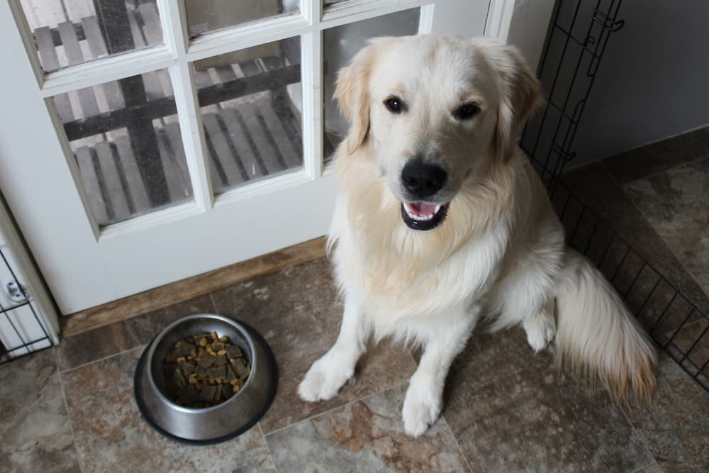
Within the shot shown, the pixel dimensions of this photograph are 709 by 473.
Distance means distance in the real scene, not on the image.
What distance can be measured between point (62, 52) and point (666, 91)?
1806 mm

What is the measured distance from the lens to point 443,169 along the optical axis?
50.0 inches

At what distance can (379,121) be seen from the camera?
4.48ft

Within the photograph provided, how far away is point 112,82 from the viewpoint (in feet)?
5.02

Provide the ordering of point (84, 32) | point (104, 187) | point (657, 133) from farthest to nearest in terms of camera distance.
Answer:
1. point (657, 133)
2. point (104, 187)
3. point (84, 32)

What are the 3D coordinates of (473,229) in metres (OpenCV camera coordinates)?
(0.25, -0.01, 1.49)

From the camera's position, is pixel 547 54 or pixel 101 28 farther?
pixel 547 54

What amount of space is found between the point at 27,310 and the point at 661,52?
1.93m

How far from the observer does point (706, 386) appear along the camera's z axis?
193 cm

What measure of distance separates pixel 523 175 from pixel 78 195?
3.34 ft

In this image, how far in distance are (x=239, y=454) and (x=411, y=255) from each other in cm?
68

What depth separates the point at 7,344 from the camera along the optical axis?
189 centimetres

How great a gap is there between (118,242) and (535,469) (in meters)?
1.20

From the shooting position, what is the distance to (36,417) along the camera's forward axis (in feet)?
5.99

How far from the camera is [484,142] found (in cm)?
137

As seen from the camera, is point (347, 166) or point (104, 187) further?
point (104, 187)

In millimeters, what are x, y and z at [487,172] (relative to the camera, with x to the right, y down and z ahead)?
(265, -127, 1432)

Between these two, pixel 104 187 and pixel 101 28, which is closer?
pixel 101 28

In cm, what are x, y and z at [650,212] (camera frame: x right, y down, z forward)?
(96, -8, 233)

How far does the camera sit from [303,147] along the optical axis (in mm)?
1926

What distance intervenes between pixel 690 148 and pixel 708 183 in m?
0.15

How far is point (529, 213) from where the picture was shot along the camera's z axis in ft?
5.53

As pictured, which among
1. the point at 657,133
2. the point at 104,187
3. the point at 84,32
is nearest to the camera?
the point at 84,32
